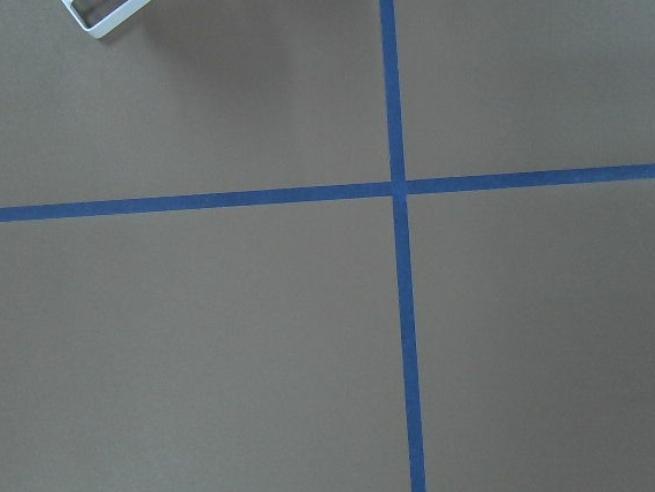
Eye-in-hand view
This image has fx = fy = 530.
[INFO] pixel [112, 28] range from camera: 37.6 centimeters
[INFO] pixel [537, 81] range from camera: 36.0 centimeters
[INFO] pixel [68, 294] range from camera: 38.2 centimeters
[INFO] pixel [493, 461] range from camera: 36.5 centimeters
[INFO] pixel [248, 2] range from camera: 37.2 centimeters
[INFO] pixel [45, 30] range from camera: 38.0 centimeters
